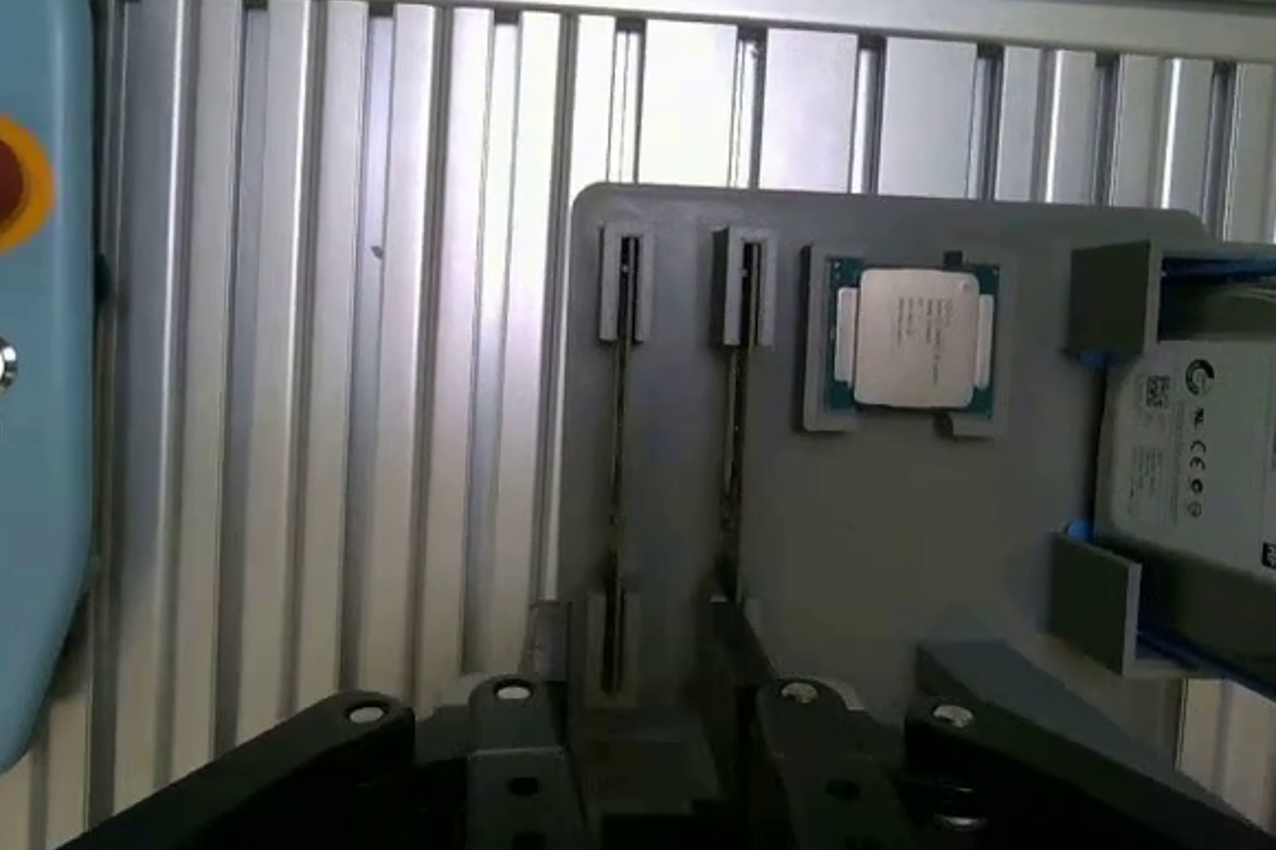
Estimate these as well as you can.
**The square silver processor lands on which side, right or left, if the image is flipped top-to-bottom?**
right

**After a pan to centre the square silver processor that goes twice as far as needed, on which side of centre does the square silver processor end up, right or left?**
left

